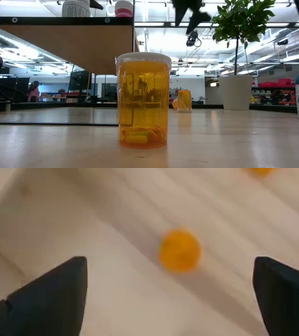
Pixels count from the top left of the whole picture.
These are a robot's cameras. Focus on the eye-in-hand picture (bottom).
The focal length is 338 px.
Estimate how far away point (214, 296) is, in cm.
37.3
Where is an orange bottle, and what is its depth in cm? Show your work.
Location: (179, 250)
Edges: (180, 228), (180, 272)
Span in the image = 272 − 228 = 44 px
Actual span ≈ 4.1 cm
Distance from the camera = focal length × actual span / span in the image = 338 × 4.1 / 44 = 31.5 cm
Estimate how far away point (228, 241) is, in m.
0.373
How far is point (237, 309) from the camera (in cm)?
36.9
